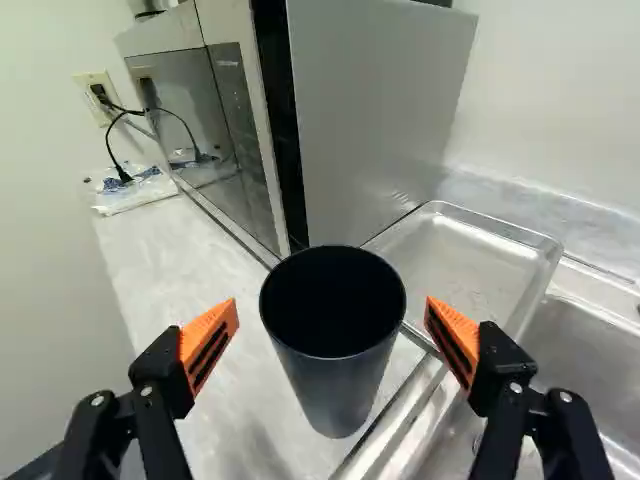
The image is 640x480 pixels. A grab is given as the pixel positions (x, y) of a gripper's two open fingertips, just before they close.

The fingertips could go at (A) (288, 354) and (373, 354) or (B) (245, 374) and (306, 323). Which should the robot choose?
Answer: B

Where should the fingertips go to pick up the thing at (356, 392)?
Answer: [[256, 350], [408, 357]]

